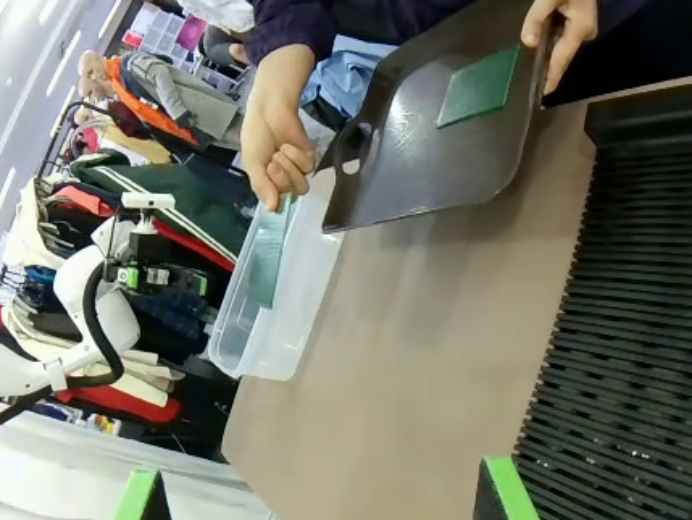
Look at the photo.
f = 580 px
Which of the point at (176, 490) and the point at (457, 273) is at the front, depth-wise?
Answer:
The point at (457, 273)
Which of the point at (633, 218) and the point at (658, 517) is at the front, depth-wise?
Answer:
The point at (658, 517)
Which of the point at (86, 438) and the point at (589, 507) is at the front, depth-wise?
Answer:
The point at (589, 507)
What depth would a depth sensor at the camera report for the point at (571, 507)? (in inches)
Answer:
Approximately 15.3 inches
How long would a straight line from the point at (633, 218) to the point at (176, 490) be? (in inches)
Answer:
Approximately 78.5 inches
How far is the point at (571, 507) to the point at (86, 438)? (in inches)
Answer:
Approximately 85.5 inches
